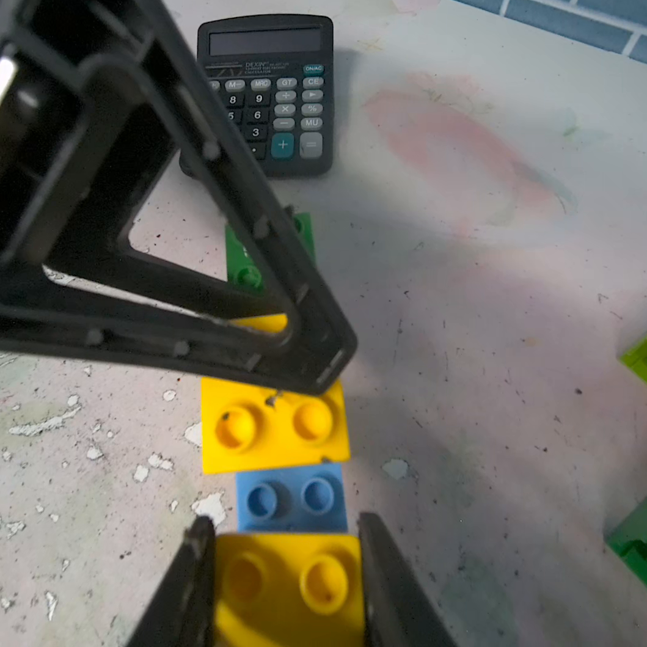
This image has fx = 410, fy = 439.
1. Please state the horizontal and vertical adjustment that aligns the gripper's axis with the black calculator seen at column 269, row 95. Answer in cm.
left 0.9, up 7.5
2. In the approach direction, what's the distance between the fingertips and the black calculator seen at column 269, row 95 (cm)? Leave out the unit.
31.6
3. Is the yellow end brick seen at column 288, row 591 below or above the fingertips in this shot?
below
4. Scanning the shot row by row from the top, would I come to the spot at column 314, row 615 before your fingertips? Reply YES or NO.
NO
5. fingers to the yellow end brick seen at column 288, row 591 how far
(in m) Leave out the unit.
0.017
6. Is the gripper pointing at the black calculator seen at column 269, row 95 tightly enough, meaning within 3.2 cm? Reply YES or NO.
NO
